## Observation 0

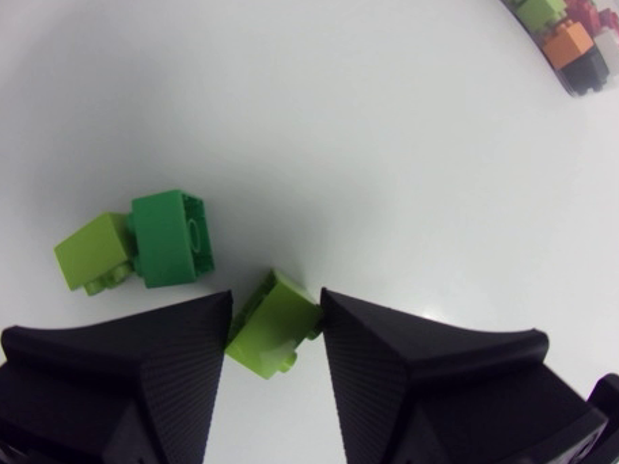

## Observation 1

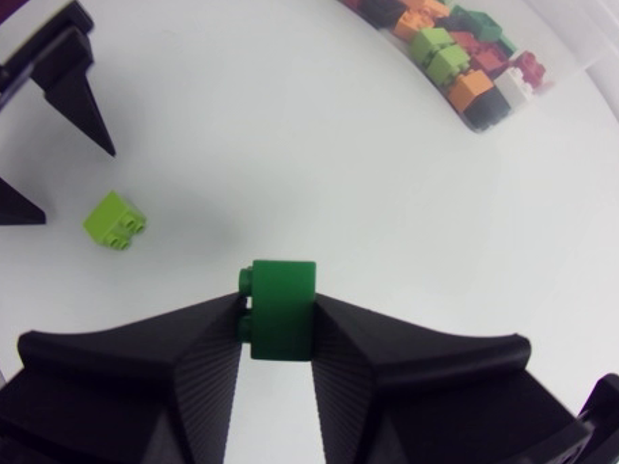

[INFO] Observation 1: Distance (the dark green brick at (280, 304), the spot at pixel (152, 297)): 0.135 metres.
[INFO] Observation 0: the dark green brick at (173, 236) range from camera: 0.095 metres.
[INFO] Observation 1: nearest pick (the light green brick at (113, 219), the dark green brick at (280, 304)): The dark green brick.
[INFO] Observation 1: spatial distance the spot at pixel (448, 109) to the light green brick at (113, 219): 0.278 metres.
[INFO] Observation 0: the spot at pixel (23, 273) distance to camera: 0.116 metres.
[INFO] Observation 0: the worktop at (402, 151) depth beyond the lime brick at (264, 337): 0.044 metres.
